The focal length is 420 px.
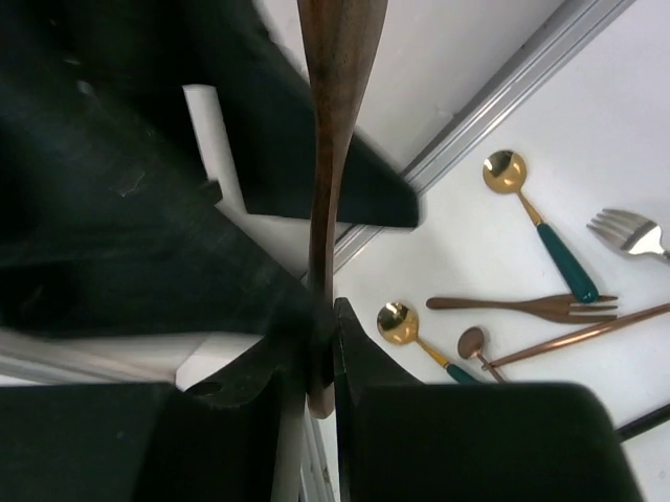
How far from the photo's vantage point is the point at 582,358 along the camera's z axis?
29.1 centimetres

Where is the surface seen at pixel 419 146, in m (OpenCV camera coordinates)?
(0.118, -0.153, 0.592)

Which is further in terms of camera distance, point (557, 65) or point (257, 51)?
point (557, 65)

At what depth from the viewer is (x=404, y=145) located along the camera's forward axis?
0.584 m

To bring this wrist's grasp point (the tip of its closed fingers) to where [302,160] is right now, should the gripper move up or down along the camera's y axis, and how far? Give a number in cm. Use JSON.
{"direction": "up", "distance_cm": 5.3}

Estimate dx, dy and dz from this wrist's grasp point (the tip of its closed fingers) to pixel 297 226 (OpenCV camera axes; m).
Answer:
(-0.054, -0.061, 0.473)

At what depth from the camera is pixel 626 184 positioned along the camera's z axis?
321 mm

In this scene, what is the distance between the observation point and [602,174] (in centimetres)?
33.8

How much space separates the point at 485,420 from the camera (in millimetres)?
31

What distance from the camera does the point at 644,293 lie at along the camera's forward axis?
0.281m

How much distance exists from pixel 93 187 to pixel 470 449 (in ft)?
0.258

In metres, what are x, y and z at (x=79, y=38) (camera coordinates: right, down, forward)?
(-0.076, -0.064, 0.121)

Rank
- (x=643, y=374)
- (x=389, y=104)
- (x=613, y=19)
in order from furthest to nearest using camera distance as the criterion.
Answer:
(x=389, y=104), (x=613, y=19), (x=643, y=374)

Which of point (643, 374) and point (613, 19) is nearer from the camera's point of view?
point (643, 374)

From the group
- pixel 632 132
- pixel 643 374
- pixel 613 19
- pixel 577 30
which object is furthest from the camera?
pixel 577 30

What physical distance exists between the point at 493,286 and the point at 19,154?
0.353 metres

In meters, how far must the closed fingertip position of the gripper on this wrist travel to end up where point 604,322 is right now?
0.240

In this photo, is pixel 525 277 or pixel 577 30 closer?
pixel 525 277

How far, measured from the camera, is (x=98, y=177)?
0.251 feet

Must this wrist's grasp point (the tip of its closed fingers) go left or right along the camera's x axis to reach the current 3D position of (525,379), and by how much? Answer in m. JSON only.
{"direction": "right", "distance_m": 0.149}

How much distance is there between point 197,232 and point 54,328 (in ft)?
0.183

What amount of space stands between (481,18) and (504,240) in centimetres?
29.7

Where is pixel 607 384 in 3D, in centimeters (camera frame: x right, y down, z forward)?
(18.1, 8.7, 27.4)

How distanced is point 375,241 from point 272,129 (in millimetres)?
373

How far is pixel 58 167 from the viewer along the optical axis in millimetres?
79

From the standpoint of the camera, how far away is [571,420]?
0.032 m

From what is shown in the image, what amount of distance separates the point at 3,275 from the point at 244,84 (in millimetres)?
93
